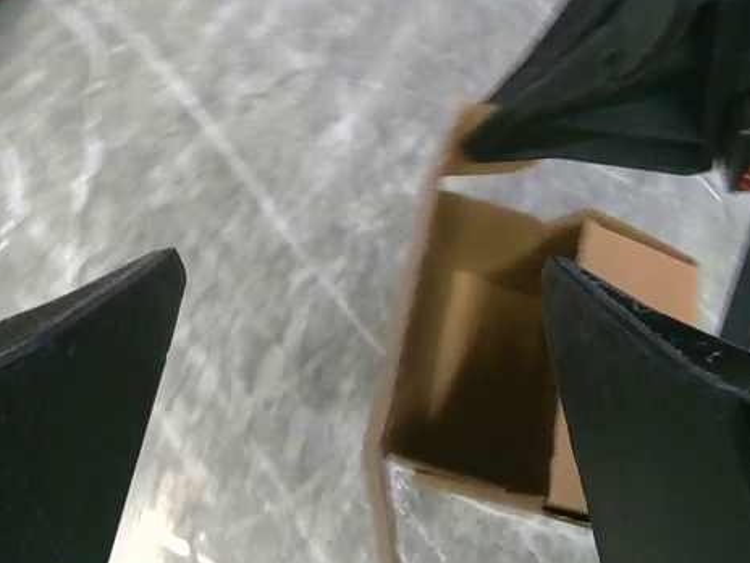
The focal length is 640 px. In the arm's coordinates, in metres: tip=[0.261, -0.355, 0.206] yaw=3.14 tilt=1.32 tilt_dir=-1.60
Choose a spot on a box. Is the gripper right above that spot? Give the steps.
Box: pixel (467, 413)
Where the gripper would land: (327, 387)
Error right in the picture ≈ 0.069 m
Error up in the picture ≈ -0.012 m
Picture right, in the arm's axes = (cos(yaw), sin(yaw)) = (cos(3.14), sin(3.14)) = (-1.000, 0.002)
Picture up, in the arm's axes = (-sin(yaw), cos(yaw)) = (-0.002, -1.000)
Move = error right · picture right + error up · picture up = 0.069 · (-1.000, 0.002) + (-0.012) · (-0.002, -1.000) = (-0.069, 0.012) m
Goal = tip + move = (0.261, -0.355) + (-0.069, 0.012) = (0.192, -0.343) m
Length of the move = √((-0.069)² + 0.012²) = 0.070 m
Lined up (within 0.02 m)? 0.070 ≥ 0.02, so no
